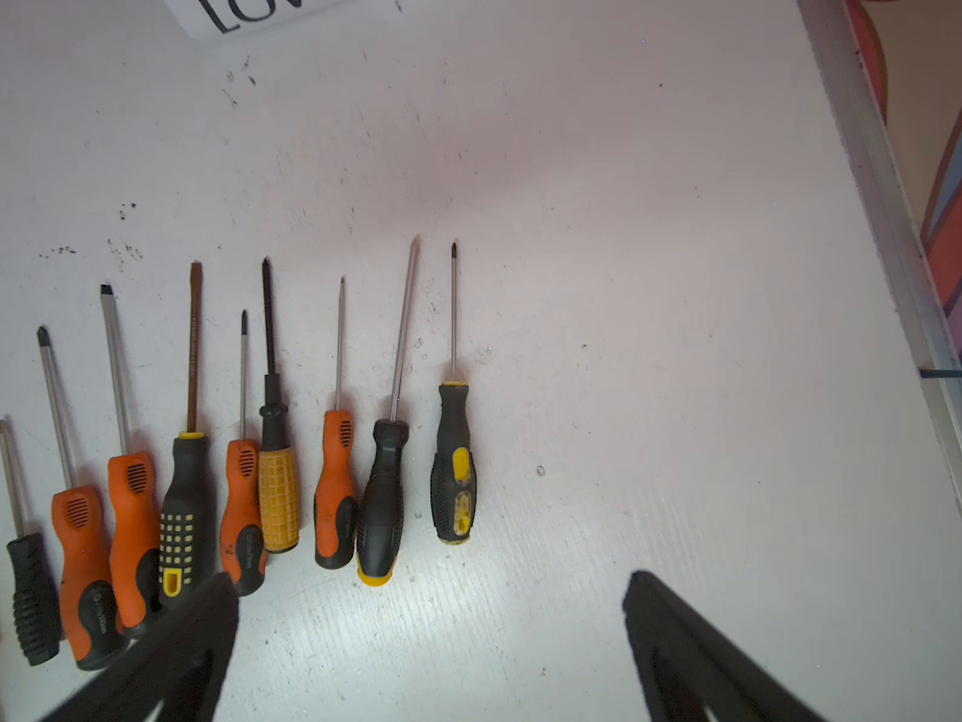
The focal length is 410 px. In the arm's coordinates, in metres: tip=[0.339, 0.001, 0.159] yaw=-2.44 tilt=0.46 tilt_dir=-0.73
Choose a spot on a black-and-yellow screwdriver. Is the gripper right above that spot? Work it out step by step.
Black-and-yellow screwdriver: pixel (453, 464)
Going straight down, the gripper lands at: (459, 461)
Offset right in the picture ~ -0.003 m
Offset up in the picture ~ -0.001 m
Picture right, in the arm's axes = (cos(yaw), sin(yaw)) = (cos(-2.44), sin(-2.44)) = (-0.764, -0.645)
Picture up, in the arm's axes = (-sin(yaw), cos(yaw)) = (0.645, -0.764)
Move = offset right * picture right + offset up * picture up = -0.003 * (-0.764, -0.645) + (-0.001) * (0.645, -0.764) = (0.002, 0.003) m
Goal = tip + move = (0.339, 0.001) + (0.002, 0.003) = (0.341, 0.004) m
Length of the move = sqrt(0.002**2 + 0.003**2) = 0.004 m
Lined up (within 0.02 m)? 0.004 < 0.02, so yes
